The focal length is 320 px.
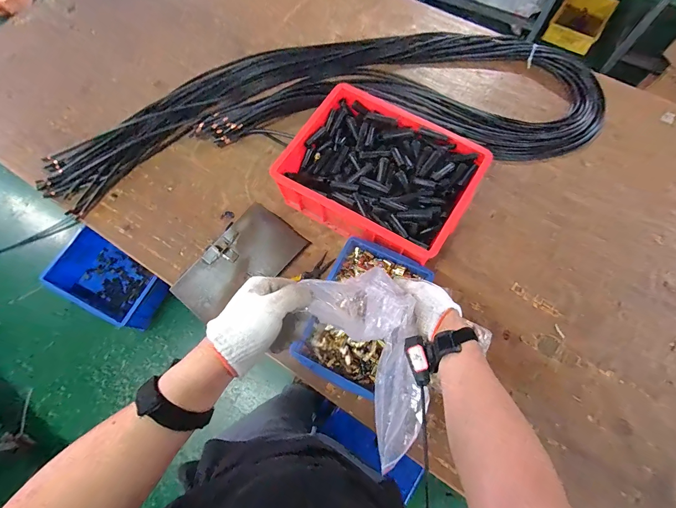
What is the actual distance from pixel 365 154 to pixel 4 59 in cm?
120.7

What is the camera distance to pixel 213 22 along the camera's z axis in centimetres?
110.5

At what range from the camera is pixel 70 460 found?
300 millimetres

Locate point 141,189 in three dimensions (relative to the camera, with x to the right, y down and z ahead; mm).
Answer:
(-542, -176, 893)

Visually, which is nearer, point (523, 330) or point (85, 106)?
point (523, 330)

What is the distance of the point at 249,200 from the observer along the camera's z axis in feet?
2.864

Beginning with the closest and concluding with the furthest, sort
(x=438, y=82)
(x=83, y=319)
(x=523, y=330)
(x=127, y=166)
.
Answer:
1. (x=523, y=330)
2. (x=127, y=166)
3. (x=438, y=82)
4. (x=83, y=319)

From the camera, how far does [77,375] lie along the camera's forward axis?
4.829ft

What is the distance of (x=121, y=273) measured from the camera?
1592 millimetres

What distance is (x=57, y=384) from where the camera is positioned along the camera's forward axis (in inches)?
56.58

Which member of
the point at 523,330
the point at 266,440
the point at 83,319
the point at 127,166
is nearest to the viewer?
the point at 266,440

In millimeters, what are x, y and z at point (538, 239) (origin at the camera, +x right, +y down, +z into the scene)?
(507, -37, 819)

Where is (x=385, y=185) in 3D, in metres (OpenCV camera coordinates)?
(0.106, -0.154, 0.728)

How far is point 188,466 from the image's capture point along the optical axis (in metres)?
0.499

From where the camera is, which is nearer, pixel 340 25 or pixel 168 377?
pixel 168 377

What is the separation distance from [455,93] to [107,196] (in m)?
1.040

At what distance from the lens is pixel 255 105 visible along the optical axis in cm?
95.9

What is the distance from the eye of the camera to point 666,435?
674 mm

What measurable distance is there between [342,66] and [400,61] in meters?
0.183

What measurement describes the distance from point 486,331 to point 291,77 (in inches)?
35.29

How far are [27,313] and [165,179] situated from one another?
1307mm

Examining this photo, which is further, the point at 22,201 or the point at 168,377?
the point at 22,201

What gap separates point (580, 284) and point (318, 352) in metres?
0.671
